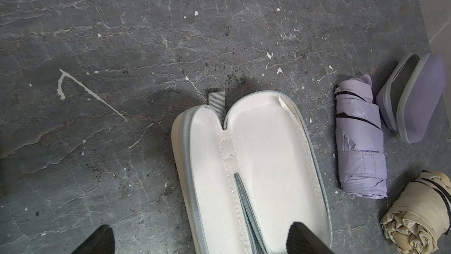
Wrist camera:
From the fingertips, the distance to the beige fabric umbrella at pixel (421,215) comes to 39cm.
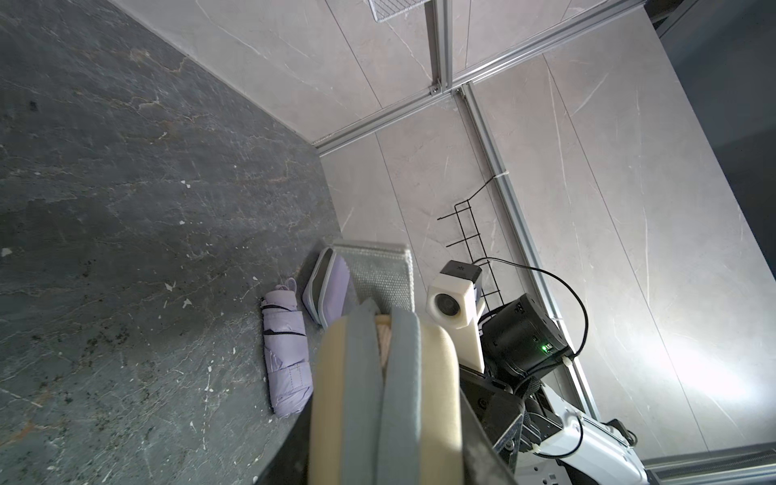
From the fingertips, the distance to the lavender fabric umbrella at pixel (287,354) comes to 33cm.
